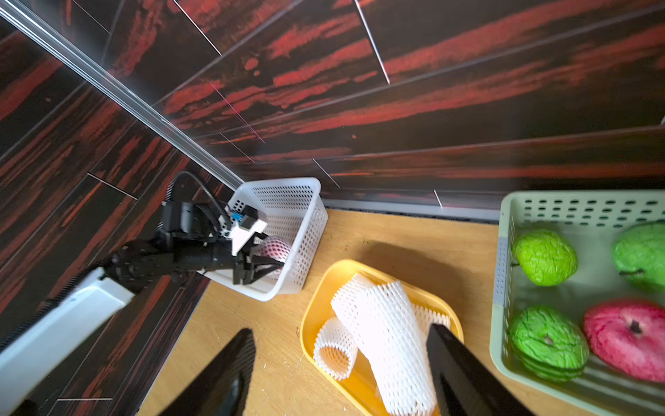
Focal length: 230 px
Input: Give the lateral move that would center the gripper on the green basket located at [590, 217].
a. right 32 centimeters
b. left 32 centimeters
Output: a
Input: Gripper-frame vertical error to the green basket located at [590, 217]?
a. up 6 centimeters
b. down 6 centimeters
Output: b
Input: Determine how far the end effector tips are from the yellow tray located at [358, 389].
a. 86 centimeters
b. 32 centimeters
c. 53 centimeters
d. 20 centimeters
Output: b
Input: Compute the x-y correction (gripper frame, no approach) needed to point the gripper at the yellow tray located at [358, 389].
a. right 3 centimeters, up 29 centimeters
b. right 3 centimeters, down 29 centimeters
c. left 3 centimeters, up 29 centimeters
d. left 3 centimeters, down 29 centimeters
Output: b
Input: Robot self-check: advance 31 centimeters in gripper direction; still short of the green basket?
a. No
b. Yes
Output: a
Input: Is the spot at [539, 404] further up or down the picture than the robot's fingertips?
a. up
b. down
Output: b
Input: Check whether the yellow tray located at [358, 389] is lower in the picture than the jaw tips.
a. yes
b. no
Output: a
